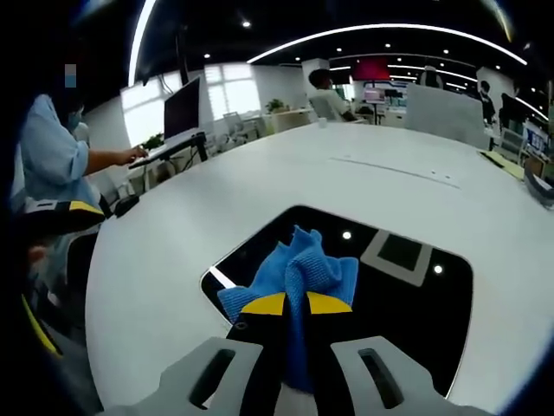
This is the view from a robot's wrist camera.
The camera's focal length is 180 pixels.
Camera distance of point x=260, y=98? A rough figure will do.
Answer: 188 in
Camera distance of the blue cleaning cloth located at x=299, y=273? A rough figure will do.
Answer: 5 in
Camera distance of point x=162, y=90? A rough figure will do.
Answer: 111 in
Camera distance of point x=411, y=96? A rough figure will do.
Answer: 25 in
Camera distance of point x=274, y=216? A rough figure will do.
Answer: 10 in
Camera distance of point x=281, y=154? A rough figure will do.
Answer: 20 in
